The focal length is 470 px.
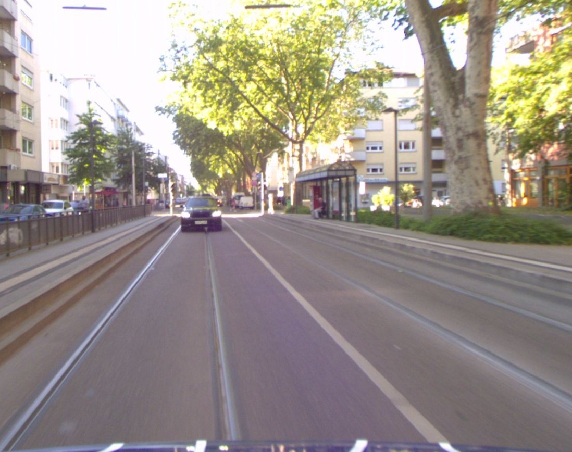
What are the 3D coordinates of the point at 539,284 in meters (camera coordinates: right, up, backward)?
(3.61, -0.84, -7.85)

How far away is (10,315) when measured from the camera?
17.3 ft

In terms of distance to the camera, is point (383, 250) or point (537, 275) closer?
point (537, 275)

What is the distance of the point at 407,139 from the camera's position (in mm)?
62059

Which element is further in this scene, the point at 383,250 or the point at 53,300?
the point at 383,250

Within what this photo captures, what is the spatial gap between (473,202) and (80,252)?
11.0 meters

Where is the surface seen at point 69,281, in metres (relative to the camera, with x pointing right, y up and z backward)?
(-3.64, -0.94, -7.43)

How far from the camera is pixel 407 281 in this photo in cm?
974

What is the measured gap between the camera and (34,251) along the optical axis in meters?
12.5

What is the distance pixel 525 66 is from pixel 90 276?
20.5 meters

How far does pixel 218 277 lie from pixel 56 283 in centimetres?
338

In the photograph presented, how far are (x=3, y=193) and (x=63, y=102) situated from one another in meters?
27.6

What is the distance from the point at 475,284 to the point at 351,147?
178ft

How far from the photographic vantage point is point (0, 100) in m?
30.8

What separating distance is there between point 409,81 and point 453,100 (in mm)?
50778

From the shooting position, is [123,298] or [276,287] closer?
[123,298]

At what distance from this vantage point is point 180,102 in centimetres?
5702

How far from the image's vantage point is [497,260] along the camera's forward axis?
10560 mm

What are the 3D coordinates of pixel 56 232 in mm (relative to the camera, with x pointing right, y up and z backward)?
(-7163, -218, -13653)

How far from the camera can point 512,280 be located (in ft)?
27.7

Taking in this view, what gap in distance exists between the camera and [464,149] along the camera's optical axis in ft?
47.1

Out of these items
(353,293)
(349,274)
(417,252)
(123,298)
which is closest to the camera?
(123,298)

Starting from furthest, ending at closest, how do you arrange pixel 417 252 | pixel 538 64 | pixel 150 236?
1. pixel 538 64
2. pixel 150 236
3. pixel 417 252
